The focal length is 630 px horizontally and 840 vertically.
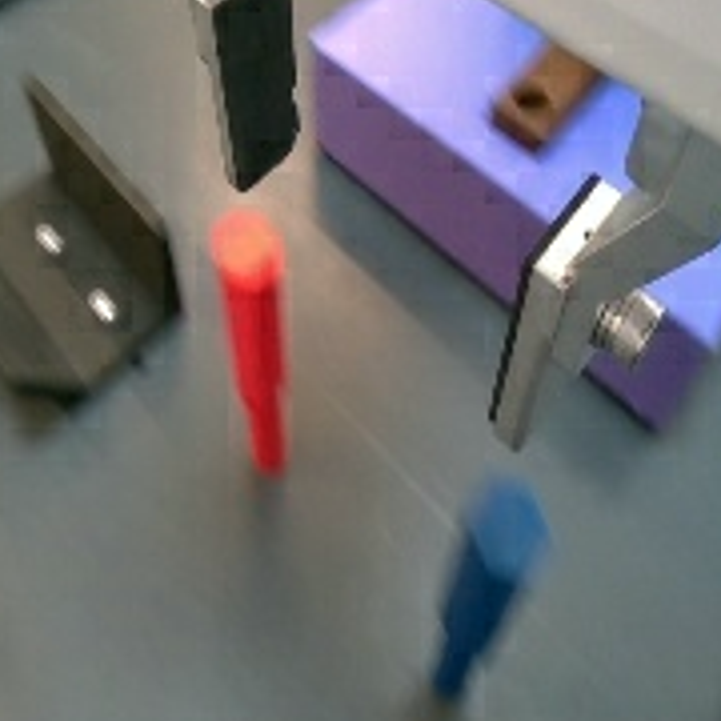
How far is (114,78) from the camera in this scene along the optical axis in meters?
0.413

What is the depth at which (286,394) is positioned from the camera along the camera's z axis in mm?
303

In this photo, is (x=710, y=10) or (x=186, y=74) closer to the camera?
(x=710, y=10)

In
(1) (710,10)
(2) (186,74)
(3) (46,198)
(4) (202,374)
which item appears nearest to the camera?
(1) (710,10)

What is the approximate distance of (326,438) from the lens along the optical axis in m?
0.293

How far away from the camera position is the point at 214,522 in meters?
0.270

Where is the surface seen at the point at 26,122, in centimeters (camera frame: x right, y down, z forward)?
(-21.0, -11.3, 39.0)

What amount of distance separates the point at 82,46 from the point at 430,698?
0.389 meters

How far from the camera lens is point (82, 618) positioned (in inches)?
9.77

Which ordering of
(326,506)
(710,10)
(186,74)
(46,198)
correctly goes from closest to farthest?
1. (710,10)
2. (326,506)
3. (46,198)
4. (186,74)

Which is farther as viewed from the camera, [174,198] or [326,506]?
[174,198]

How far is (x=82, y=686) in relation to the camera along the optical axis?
0.236 m

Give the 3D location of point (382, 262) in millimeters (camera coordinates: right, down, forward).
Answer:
(12, -40, 346)

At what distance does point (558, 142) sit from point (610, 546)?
0.148 m

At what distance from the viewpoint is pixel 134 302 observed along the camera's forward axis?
0.318 m

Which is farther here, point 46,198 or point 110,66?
point 110,66

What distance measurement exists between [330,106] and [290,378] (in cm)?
12.7

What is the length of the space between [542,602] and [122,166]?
0.297 m

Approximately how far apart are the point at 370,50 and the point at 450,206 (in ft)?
0.262

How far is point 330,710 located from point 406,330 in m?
0.148

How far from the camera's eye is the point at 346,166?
0.374 meters

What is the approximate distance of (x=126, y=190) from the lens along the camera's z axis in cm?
29.3

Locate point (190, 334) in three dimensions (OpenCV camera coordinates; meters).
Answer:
(-0.087, -0.010, 0.318)
